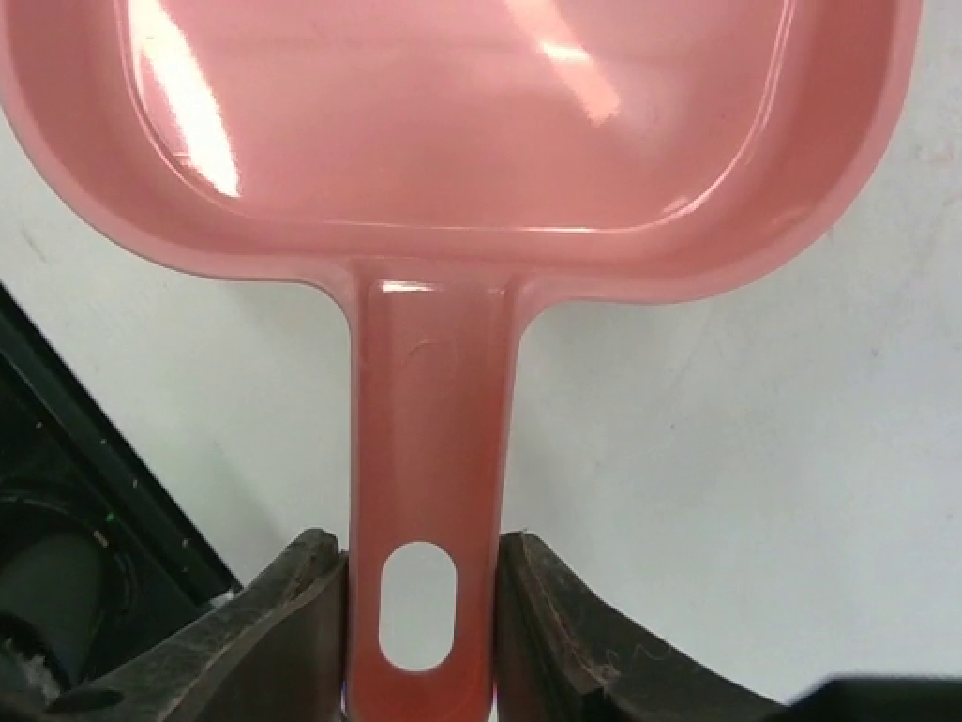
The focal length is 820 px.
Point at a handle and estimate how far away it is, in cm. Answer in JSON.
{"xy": [435, 332], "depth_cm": 12.1}
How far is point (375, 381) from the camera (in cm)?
12.2
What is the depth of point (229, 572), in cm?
30.2
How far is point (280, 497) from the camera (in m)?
0.282
